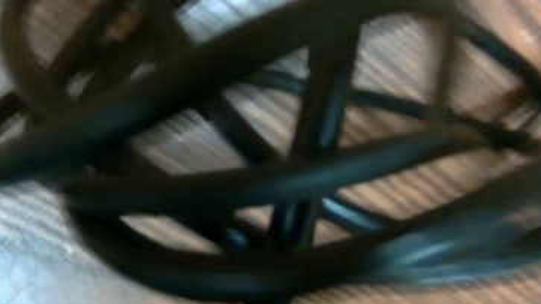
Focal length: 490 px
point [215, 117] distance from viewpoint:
12.5 centimeters.
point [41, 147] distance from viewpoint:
9.0 centimeters.
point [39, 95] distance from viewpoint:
9.9 centimeters.
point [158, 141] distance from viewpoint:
12.0 centimeters.
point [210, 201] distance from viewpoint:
8.3 centimeters.
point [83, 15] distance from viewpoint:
11.2 centimeters.
